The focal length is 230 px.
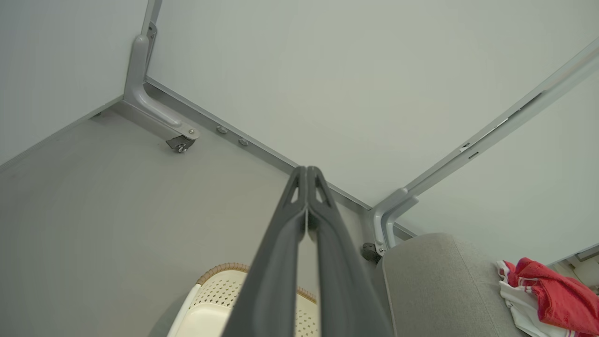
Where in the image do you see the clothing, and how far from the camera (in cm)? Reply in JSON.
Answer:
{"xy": [547, 295], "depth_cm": 39.5}

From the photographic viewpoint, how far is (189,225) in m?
0.529

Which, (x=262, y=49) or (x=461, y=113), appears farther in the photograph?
(x=461, y=113)

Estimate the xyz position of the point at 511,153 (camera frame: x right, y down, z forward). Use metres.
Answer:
(0.676, -0.029, 0.713)

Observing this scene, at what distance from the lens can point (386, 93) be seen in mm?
635

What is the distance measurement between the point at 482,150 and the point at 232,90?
0.793 m

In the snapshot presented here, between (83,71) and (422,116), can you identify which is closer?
(83,71)

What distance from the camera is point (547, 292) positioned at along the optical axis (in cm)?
39.8

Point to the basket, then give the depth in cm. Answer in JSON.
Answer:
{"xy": [220, 292], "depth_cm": 42.9}

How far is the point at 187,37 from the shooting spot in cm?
57.9

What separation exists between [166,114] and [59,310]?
44.4 cm

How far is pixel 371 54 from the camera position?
0.578 metres

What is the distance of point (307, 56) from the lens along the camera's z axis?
590 millimetres

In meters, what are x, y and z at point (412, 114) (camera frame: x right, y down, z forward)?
(0.329, -0.139, 0.668)

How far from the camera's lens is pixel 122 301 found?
38.2 cm

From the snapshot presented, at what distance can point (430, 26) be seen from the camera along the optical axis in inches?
20.87

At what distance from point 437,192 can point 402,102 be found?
15.77 inches

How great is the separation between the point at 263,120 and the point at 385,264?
56.0 cm
